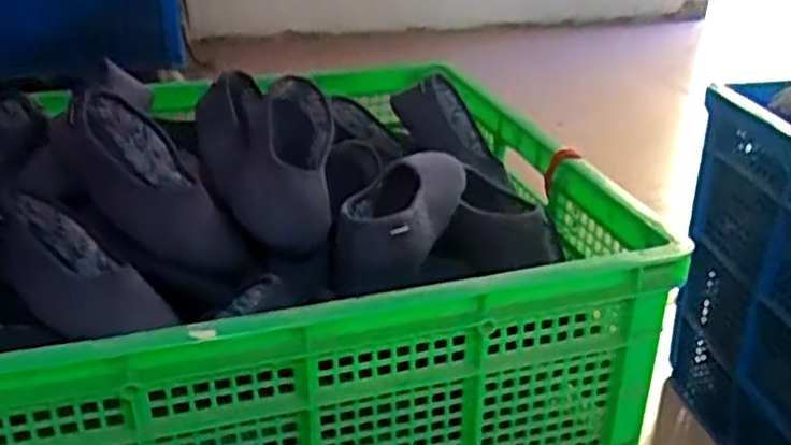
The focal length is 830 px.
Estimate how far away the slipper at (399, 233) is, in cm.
86.5
